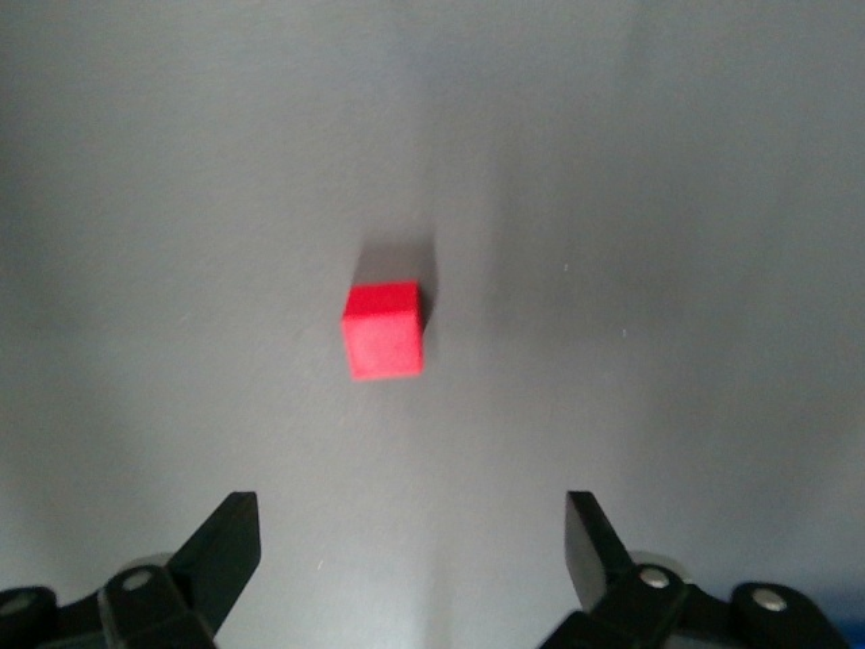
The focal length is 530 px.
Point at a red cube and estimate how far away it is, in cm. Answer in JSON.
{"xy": [383, 327], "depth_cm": 24.6}
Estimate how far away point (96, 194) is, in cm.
24.8
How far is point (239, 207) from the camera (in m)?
0.253
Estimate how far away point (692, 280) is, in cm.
27.4
